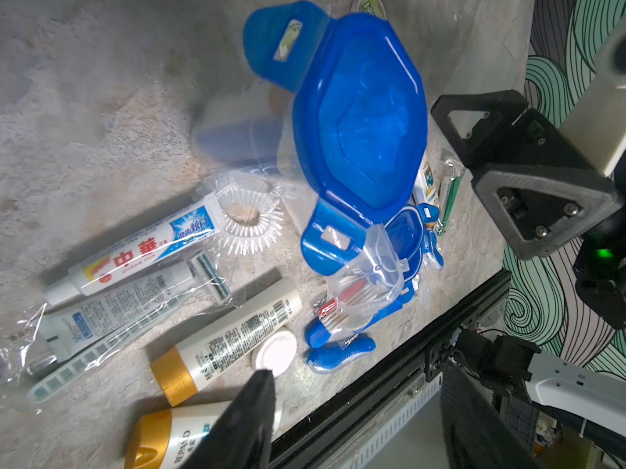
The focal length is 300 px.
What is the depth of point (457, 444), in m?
0.079
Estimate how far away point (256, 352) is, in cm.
27.9
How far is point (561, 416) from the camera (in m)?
0.424
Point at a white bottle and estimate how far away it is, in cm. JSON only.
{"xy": [197, 360], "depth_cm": 22.9}
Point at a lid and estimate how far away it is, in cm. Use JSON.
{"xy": [62, 290], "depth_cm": 17.9}
